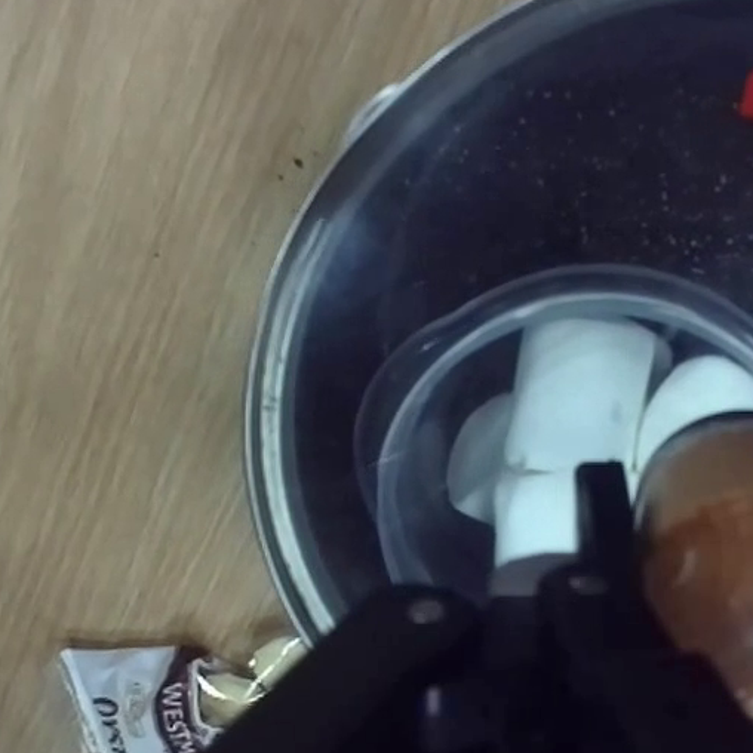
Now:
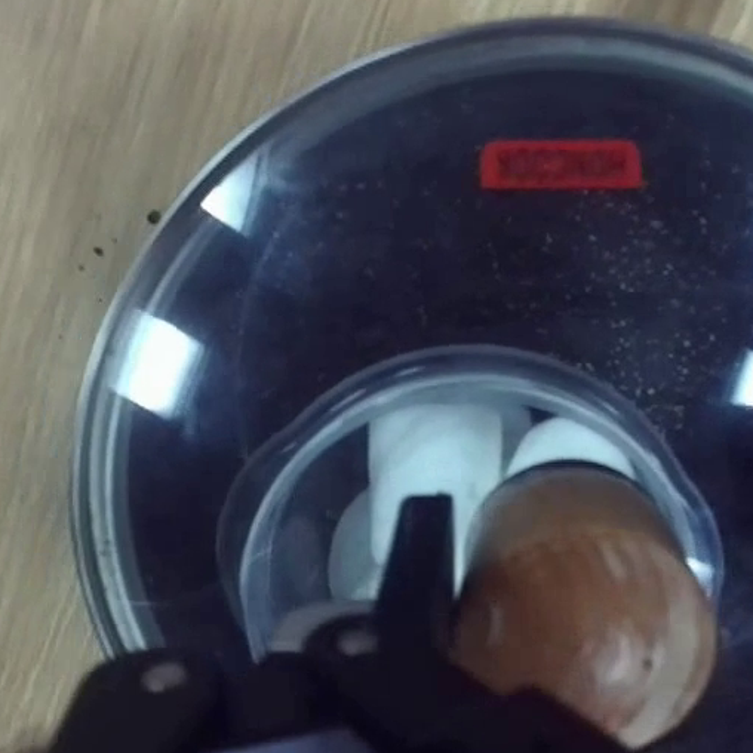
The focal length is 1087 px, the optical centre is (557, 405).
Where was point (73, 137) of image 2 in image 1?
[287, 48]
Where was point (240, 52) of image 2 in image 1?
out of view
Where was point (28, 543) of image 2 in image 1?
[201, 438]
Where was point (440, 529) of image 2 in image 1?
moved
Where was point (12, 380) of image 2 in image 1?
[203, 280]
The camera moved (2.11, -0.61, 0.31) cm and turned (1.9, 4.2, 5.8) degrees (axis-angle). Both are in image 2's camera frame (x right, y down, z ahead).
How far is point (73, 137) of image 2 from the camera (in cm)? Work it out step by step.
In image 1: (287, 48)
Lens distortion: small
With the camera's turn undone = (287, 48) rotated by (-1.9, -4.2, -5.8) degrees = (170, 113)
Disparity in x = 170 - 73 = 97 px
Pixels from centre = 170 - 557 = -387 px
Depth = (focal length * move right - pixels from centre * move ahead) / disparity = (1087 * 2.11 - (-387) * 0.31) / 97 = (2293.57 - (-119.97)) / 97 = 2413.54 / 97 = 24.9 cm
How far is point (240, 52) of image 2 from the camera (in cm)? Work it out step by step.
In image 1: out of view, so can't triangulate
Estimated depth ≈ 24.5 cm
